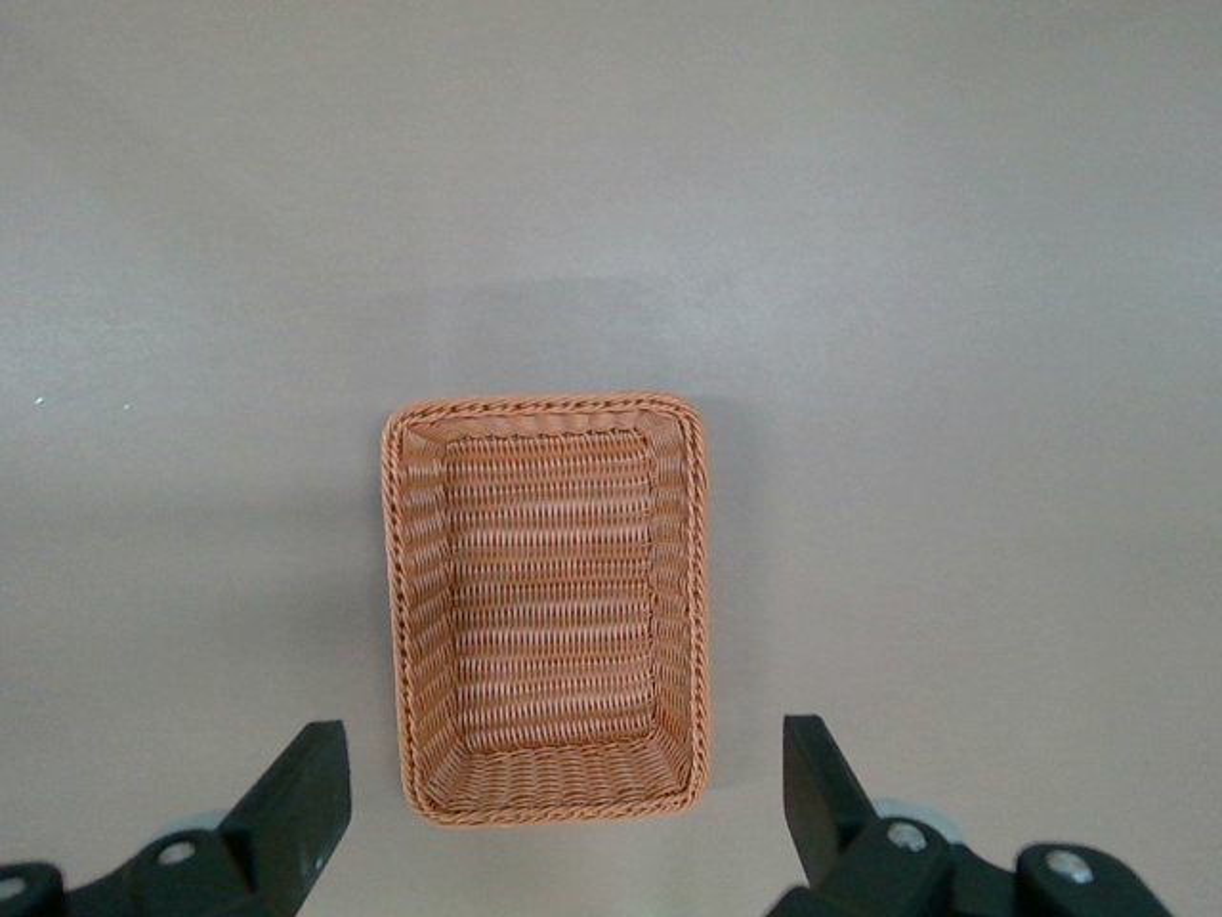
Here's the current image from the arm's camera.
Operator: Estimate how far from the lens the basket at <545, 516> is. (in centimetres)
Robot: 61.7 cm
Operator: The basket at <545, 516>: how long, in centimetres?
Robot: 34.0 cm
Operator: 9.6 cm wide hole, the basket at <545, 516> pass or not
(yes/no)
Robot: No
